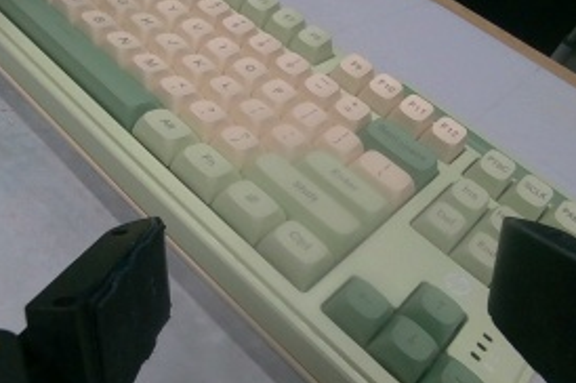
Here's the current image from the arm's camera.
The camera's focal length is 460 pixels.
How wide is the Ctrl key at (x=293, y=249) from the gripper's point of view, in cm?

Approximately 2.3 cm.

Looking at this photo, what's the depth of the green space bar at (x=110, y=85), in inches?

Approximately 7.2 in.

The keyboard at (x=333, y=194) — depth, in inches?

Approximately 7.0 in.

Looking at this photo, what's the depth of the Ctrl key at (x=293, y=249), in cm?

Approximately 15.4 cm.

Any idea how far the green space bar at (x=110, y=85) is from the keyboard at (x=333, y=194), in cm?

Approximately 10.0 cm.

